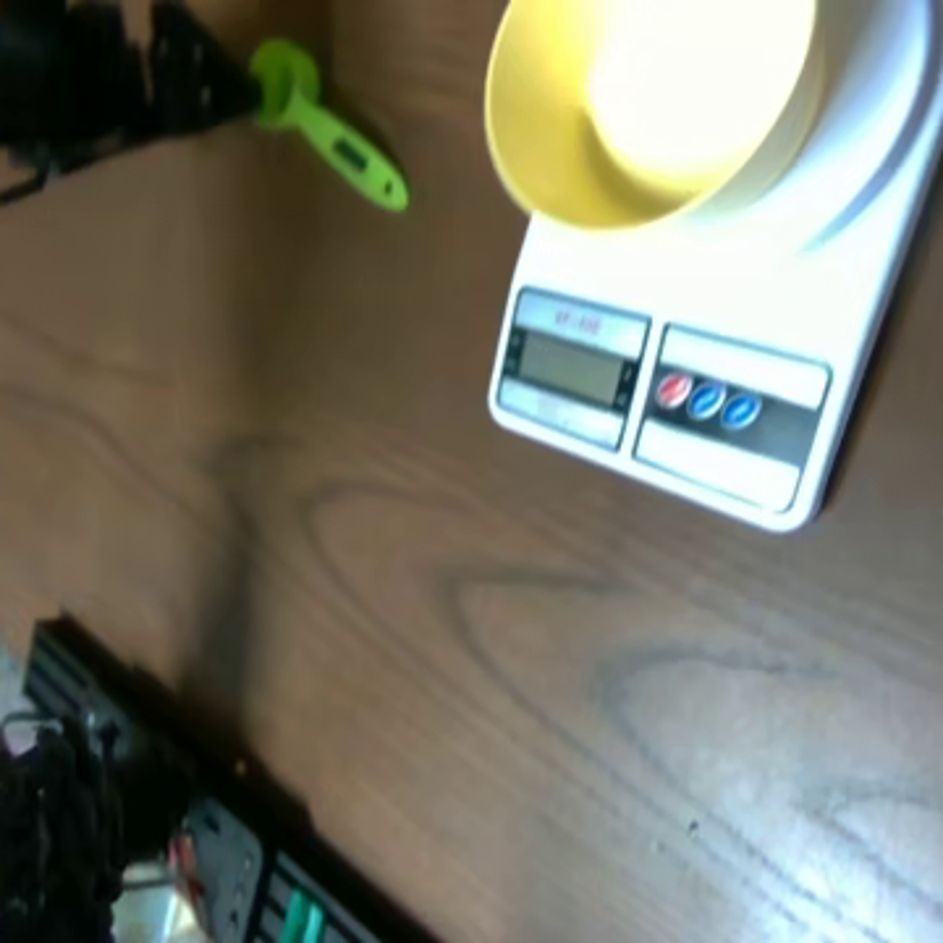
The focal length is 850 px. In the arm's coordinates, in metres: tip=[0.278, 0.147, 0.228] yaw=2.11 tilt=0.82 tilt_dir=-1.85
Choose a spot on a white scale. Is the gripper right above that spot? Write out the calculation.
White scale: pixel (687, 336)
Where the gripper would land: (922, 649)
Error right in the picture: about -0.070 m
Error up in the picture: about 0.114 m
Picture right, in the arm's axes = (cos(yaw), sin(yaw)) = (cos(2.11), sin(2.11)) = (-0.513, 0.858)
Picture up, in the arm's axes = (-sin(yaw), cos(yaw)) = (-0.858, -0.513)
Move = error right * picture right + error up * picture up = -0.070 * (-0.513, 0.858) + 0.114 * (-0.858, -0.513) = (-0.062, -0.119) m
New position = tip + move = (0.278, 0.147) + (-0.062, -0.119) = (0.216, 0.028) m
Distance to move = sqrt((-0.062)^2 + (-0.119)^2) = 0.134 m
Lined up (within 0.02 m)? 0.134 >= 0.02, so no
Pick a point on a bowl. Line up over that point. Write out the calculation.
Bowl: pixel (653, 92)
Where the gripper would land: (922, 649)
Error right in the picture: about -0.070 m
Error up in the picture: about 0.202 m
Picture right, in the arm's axes = (cos(yaw), sin(yaw)) = (cos(2.11), sin(2.11)) = (-0.513, 0.858)
Picture up, in the arm's axes = (-sin(yaw), cos(yaw)) = (-0.858, -0.513)
Move = error right * picture right + error up * picture up = -0.070 * (-0.513, 0.858) + 0.202 * (-0.858, -0.513) = (-0.137, -0.164) m
New position = tip + move = (0.278, 0.147) + (-0.137, -0.164) = (0.141, -0.017) m
Distance to move = sqrt((-0.137)^2 + (-0.164)^2) = 0.214 m
Lined up before moving (within 0.02 m)? 0.214 >= 0.02, so no
